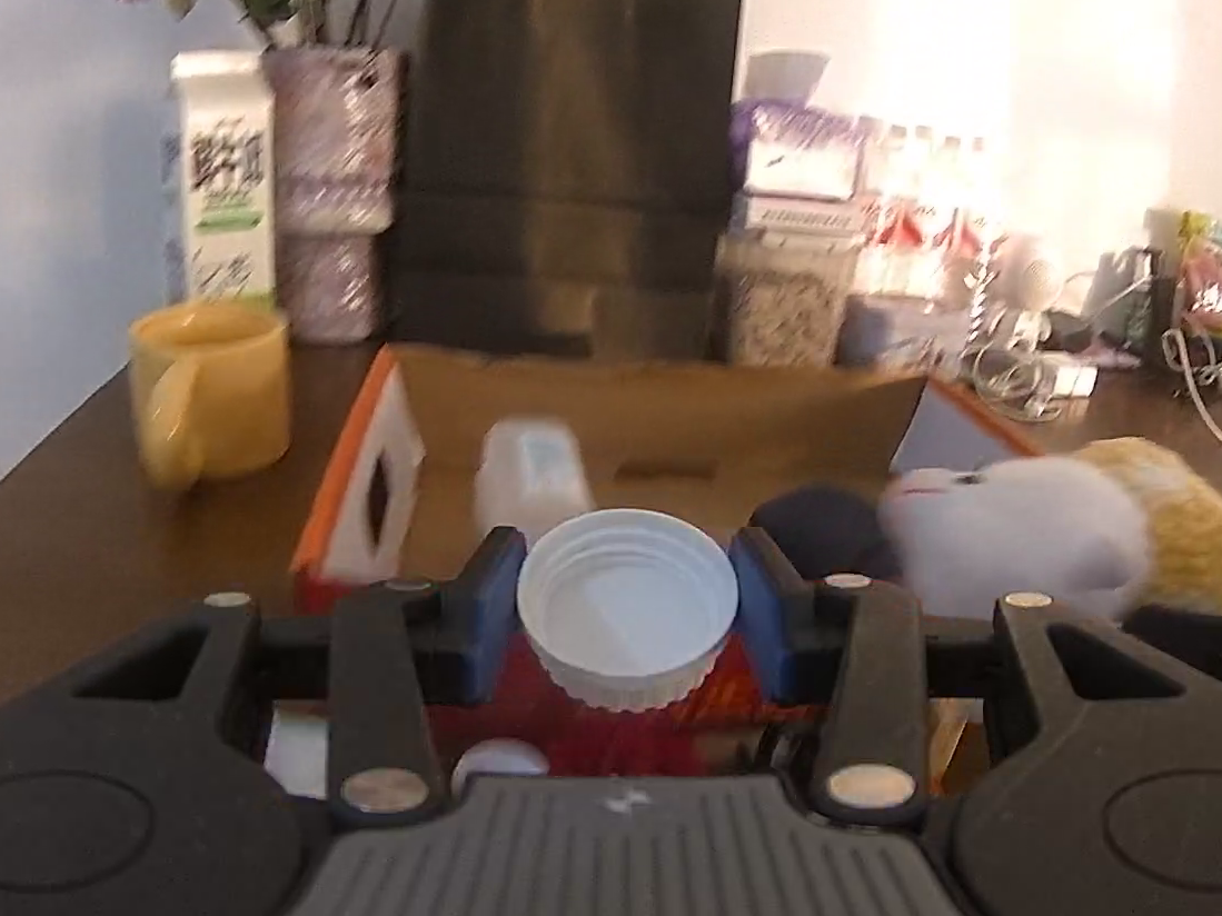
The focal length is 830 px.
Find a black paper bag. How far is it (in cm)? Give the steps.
Location: (576, 158)
Edges: (399, 141), (734, 176)
Size in the image = sqrt((734 - 399)^2 + (176 - 141)^2) = 337 px
True size ≈ 26.9 cm
Distance = focal length * true size / size in the image = 830 * 26.9 / 337 = 66.3 cm
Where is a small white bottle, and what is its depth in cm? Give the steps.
Location: (532, 476)
Edges: (474, 480), (588, 485)
Size in the image = sqrt((588 - 474)^2 + (485 - 480)^2) = 114 px
True size ≈ 4.7 cm
Distance = focal length * true size / size in the image = 830 * 4.7 / 114 = 34.2 cm
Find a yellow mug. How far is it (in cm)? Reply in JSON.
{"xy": [209, 408], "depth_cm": 40.2}
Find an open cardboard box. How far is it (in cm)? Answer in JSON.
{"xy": [671, 408], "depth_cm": 47.7}
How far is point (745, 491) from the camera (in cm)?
47.6
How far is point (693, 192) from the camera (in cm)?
66.1
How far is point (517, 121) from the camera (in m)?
0.64
